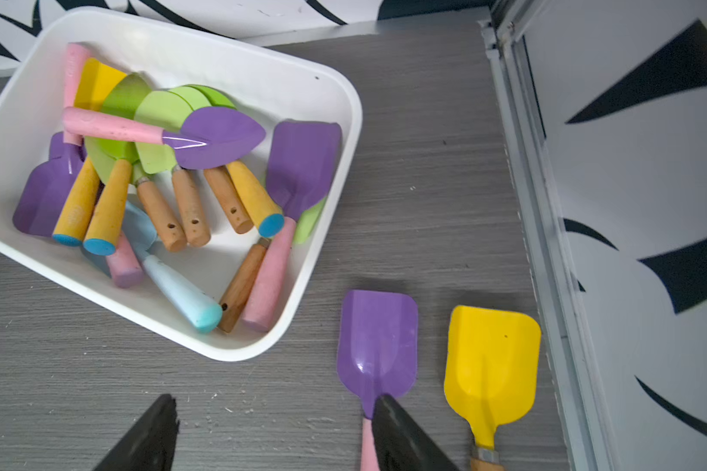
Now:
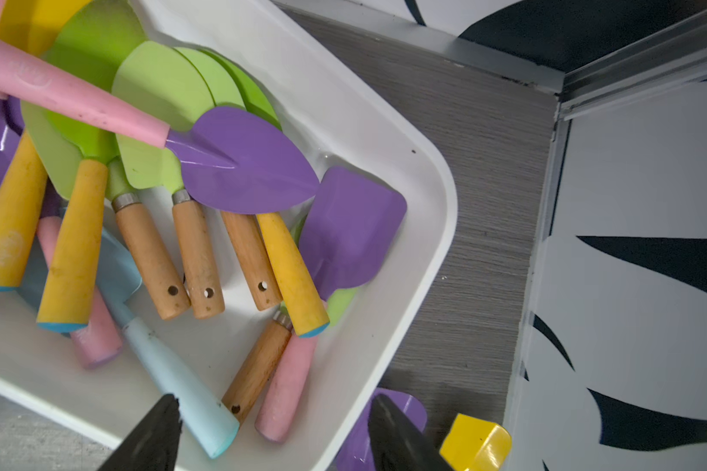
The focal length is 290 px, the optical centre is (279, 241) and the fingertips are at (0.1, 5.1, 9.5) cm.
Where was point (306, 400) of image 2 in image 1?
[286, 295]
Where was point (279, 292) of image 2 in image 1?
[244, 208]
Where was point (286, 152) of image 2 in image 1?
[240, 121]
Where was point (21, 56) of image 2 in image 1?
[82, 110]
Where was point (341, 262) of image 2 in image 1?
[303, 191]
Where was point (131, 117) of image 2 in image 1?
[140, 127]
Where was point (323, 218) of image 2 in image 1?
[283, 162]
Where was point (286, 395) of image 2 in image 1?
[261, 287]
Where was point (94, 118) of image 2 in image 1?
[119, 133]
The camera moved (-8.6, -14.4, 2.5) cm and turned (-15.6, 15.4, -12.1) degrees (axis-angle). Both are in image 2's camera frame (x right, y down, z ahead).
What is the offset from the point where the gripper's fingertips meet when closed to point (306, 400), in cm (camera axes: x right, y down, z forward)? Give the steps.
In image 1: (286, 295)
Lens distortion: small
Corrected for the turn = (286, 295) rotated by (15.6, -15.4, 12.1) degrees = (204, 208)
Disparity in y = 208 − 400 = -192 px
Pixels from centre = 208 − 241 = -33 px
Depth = (focal length × move down − pixels from centre × move ahead) / disparity = (290 × (-14.4) − (-33) × 2.5) / (-192) = (-4176 − (-82.5)) / (-192) = -4093.5 / (-192) = 21.3 cm
Right of the camera ≈ 1.9 cm
Down from the camera ≈ 10.8 cm
Offset = (right, down, depth) − fingertips = (1.9, 10.8, 21.3) − (0.1, 5.1, 9.5) = (1.8, 5.7, 11.8) cm
Between the fingers? no
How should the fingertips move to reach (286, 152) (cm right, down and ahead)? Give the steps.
In image 1: (240, 121)
Lens distortion: small
Corrected for the turn = (240, 121) rotated by (15.6, -15.4, 12.1) degrees = (184, -17)
Disparity in y = -17 − 152 = -169 px
Pixels from centre = -17 − 241 = -258 px
Depth = (focal length × move down − pixels from centre × move ahead) / disparity = (290 × (-14.4) − (-258) × 2.5) / (-169) = (-4176 − (-645)) / (-169) = -3531 / (-169) = 20.9 cm
Right of the camera ≈ 0.5 cm
Down from the camera ≈ -6.0 cm
Offset = (right, down, depth) − fingertips = (0.5, -6.0, 20.9) − (0.1, 5.1, 9.5) = (0.4, -11.1, 11.4) cm
Between the fingers? no
